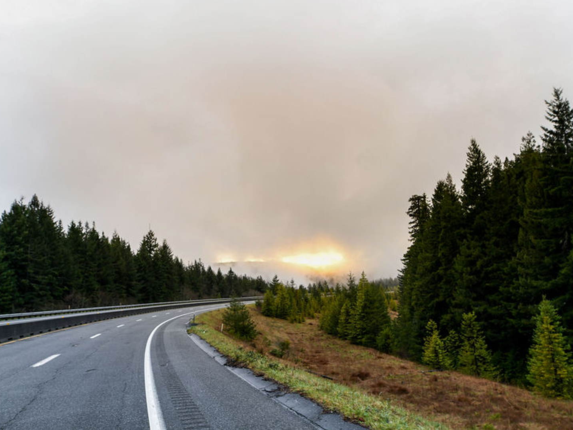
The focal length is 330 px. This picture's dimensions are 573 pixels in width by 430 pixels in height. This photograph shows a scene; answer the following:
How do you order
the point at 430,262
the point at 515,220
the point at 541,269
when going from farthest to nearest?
the point at 430,262 → the point at 515,220 → the point at 541,269

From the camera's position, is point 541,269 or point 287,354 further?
point 287,354

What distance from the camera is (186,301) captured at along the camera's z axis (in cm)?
7179

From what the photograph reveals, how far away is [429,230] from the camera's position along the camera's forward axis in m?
38.7

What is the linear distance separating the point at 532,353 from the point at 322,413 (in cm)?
2504

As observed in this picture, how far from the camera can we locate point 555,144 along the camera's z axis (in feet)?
82.8

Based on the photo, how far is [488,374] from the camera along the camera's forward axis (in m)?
27.4

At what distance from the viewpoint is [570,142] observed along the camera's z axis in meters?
25.0

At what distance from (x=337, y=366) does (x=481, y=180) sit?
2477 centimetres

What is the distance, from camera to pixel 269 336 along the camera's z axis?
141ft

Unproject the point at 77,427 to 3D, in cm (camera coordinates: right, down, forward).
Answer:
(-329, 336, 532)

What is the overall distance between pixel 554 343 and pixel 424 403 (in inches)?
408

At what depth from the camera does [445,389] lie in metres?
19.8

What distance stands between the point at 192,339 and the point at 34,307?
145ft

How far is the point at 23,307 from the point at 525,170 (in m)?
65.1

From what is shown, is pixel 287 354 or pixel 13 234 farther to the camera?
pixel 13 234

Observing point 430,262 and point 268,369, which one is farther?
point 430,262

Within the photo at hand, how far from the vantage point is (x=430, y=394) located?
18770 mm

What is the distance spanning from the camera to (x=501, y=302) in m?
28.4

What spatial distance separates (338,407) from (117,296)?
254 ft

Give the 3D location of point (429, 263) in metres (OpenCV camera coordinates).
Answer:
(16.52, 5.58, 36.85)

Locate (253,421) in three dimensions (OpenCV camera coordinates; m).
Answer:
(-0.54, 3.46, 5.50)

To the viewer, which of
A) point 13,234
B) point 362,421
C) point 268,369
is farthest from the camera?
point 13,234
